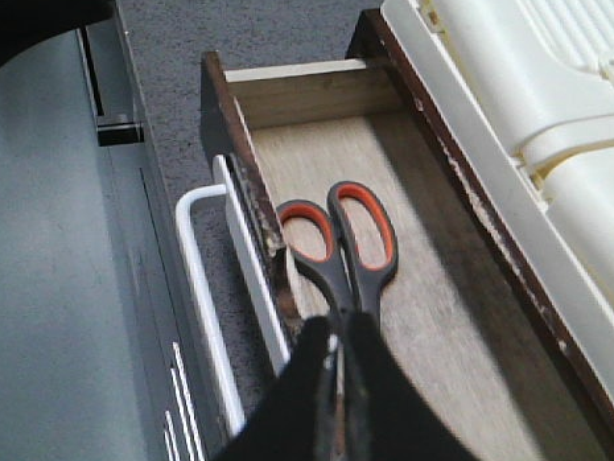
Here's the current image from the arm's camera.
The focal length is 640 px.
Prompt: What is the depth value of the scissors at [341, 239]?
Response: around 0.39 meters

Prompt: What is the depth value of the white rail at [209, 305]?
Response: around 0.32 meters

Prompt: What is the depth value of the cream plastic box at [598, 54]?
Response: around 0.31 meters

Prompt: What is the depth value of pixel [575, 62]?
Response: around 0.31 meters

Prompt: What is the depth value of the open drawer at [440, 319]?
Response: around 0.37 meters

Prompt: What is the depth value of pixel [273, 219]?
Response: around 0.31 meters

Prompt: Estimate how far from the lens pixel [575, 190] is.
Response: around 0.28 meters

